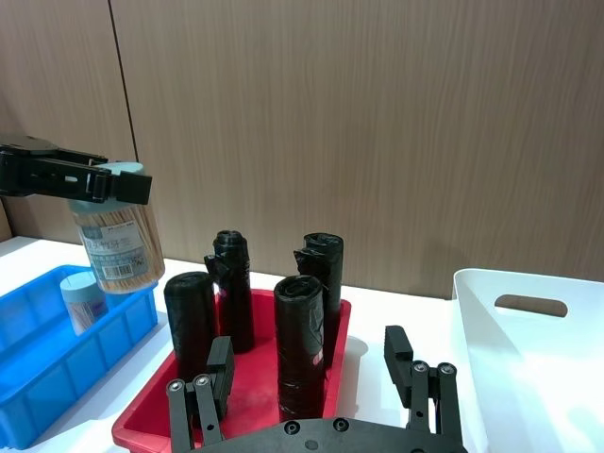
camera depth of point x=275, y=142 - 23.3 inches
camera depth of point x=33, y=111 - 27.9 inches
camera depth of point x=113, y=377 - 17.5 inches
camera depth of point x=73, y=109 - 26.9 inches
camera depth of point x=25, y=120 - 28.5 inches
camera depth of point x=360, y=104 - 20.9 inches
